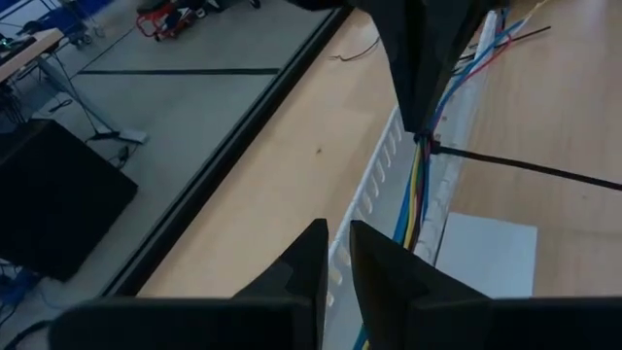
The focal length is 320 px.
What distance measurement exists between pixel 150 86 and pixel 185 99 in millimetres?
696

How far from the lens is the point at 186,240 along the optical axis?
0.983 ft

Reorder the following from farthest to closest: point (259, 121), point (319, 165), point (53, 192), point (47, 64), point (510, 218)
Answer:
point (47, 64) → point (53, 192) → point (259, 121) → point (319, 165) → point (510, 218)

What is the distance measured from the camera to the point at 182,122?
2.21 m

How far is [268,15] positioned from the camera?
9.397 feet

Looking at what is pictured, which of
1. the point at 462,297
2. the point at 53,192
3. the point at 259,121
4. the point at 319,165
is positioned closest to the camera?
the point at 462,297

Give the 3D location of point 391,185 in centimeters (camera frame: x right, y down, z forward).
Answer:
(5.9, 0.6, 23.8)

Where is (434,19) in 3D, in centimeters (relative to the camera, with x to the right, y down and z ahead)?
(5.6, -7.2, 14.3)

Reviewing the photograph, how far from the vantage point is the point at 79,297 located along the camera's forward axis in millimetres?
1511

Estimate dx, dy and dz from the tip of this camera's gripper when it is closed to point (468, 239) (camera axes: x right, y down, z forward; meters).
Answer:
(0.090, 0.021, 0.091)

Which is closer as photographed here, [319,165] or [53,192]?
[319,165]

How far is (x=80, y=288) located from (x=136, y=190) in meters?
0.58

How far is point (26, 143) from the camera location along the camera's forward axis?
4.649 ft

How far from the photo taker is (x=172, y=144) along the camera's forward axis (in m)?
2.08

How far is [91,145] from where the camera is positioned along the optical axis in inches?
87.25

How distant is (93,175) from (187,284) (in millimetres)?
1752

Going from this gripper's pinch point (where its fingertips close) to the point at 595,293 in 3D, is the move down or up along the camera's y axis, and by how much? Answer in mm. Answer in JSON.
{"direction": "down", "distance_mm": 42}

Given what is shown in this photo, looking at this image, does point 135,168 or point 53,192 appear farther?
point 135,168

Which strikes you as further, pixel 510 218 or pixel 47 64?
pixel 47 64

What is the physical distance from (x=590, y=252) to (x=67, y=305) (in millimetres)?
1984

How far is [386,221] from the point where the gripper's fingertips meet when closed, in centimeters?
12.8

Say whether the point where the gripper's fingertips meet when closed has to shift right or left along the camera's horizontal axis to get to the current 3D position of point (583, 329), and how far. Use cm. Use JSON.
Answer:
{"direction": "right", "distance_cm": 2.1}

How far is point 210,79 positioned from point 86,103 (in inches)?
34.32

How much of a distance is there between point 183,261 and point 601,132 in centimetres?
34.5

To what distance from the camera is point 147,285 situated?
0.28m

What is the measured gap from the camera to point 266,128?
36.6cm

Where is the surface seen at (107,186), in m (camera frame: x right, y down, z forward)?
(-1.139, 0.048, 1.725)
